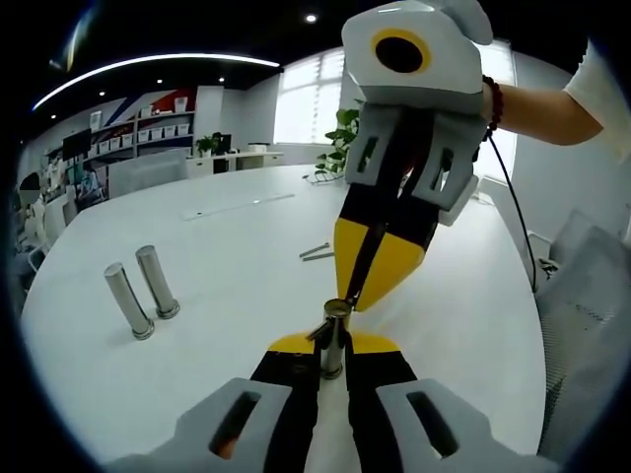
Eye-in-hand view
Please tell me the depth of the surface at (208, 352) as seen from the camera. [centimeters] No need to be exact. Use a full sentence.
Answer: The surface at (208, 352) has a depth from the camera of 12 cm.
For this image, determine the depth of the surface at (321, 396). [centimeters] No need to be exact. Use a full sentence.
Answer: The surface at (321, 396) has a depth from the camera of 11 cm.
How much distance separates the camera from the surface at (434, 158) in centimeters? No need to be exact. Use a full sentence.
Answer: In camera coordinates, the surface at (434, 158) has a depth of 9 cm.
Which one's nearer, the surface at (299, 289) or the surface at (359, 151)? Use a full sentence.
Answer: The surface at (299, 289) and the surface at (359, 151) differ in depth, and the closer of them is the surface at (359, 151).
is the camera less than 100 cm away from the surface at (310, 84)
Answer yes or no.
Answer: No
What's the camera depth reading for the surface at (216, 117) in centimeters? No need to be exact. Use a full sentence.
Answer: The estimated depth of the surface at (216, 117) from the camera is 393 cm.
